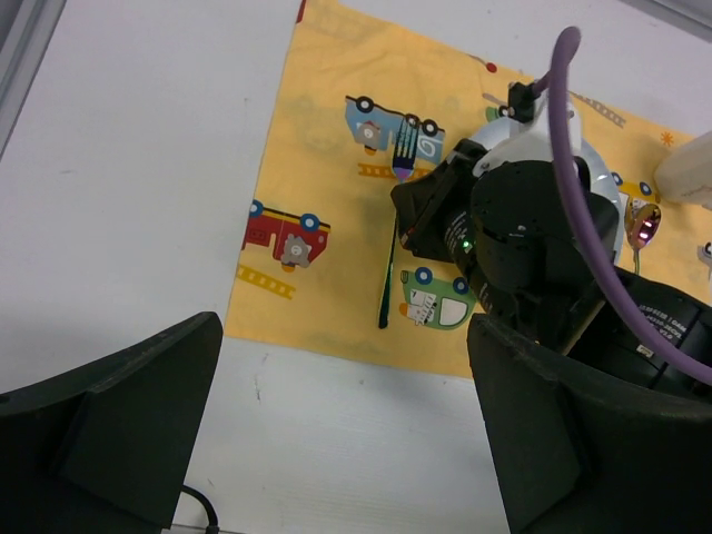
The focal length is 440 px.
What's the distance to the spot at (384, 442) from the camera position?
410 mm
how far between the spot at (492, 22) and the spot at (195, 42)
333 mm
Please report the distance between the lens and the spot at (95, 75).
387 mm
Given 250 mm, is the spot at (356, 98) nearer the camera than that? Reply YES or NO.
NO
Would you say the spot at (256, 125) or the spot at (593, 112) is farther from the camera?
The spot at (593, 112)
